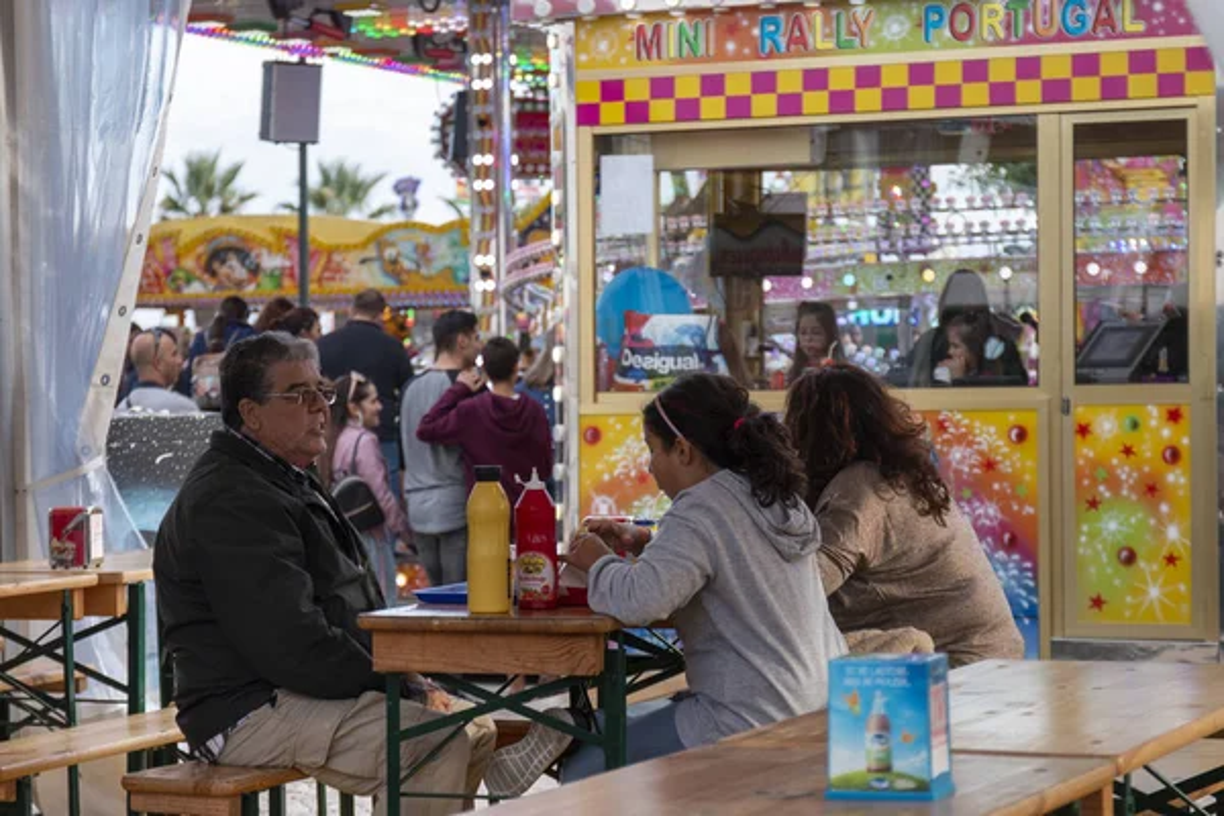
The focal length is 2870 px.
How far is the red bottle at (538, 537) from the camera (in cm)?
593.8
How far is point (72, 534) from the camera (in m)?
8.075
